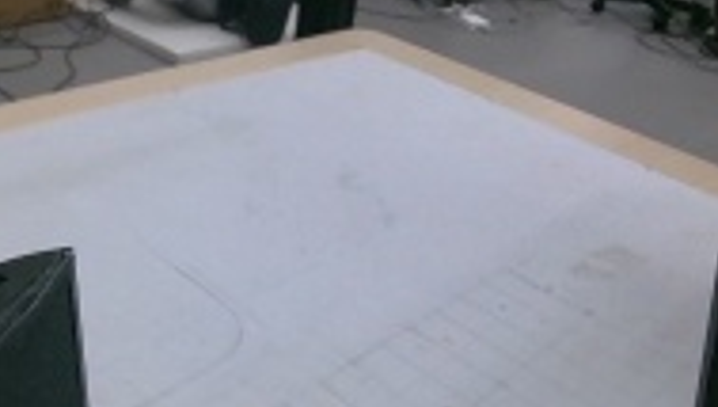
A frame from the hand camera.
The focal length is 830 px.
The distance between the lens and the point at (24, 51) is 2.315 meters.
The distance between the lens and the point at (457, 9) is 3.440 meters.
The distance between the lens and the point at (146, 283) is 0.363 meters.
